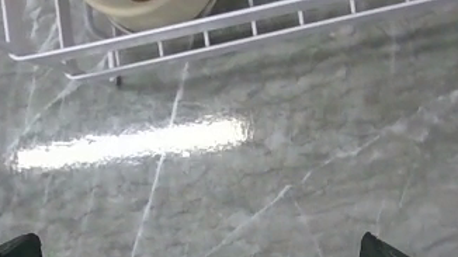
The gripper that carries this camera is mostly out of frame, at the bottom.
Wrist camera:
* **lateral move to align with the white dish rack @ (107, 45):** left by 49 mm
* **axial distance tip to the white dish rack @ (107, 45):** 143 mm
